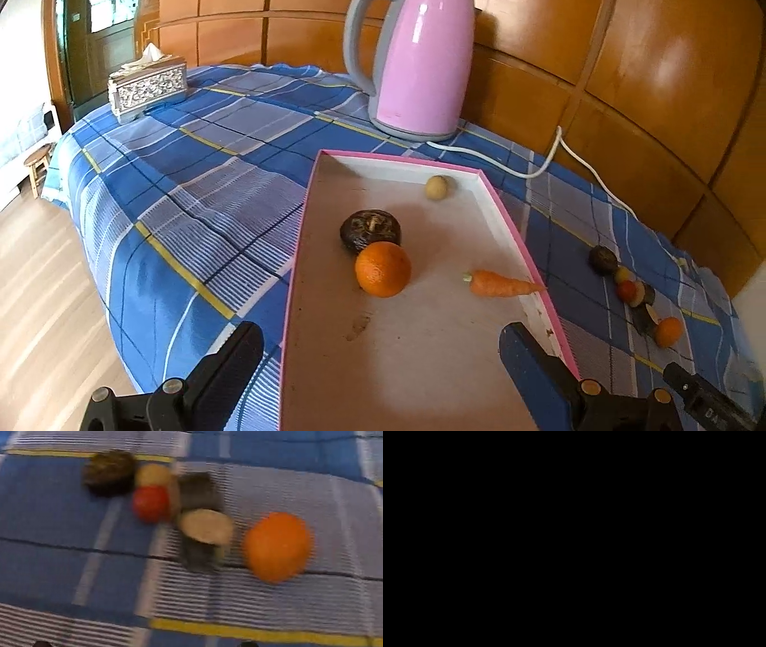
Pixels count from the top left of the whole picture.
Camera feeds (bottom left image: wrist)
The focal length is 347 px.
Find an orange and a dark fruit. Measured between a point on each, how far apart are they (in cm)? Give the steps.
Orange: at (278, 545), depth ~ 17.5 cm
Dark fruit: at (108, 471), depth ~ 24.8 cm
Offset across the image ~ 11.2 cm
Depth offset = 24.8 - 17.5 = 7.3 cm
Distance = sqrt(offset across the image**2 + depth offset**2) = sqrt(11.2**2 + 7.3**2) = 13.4 cm
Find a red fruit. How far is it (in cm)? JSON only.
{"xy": [151, 503], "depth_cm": 22.5}
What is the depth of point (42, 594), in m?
0.20
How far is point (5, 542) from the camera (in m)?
0.23
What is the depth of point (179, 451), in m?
0.29
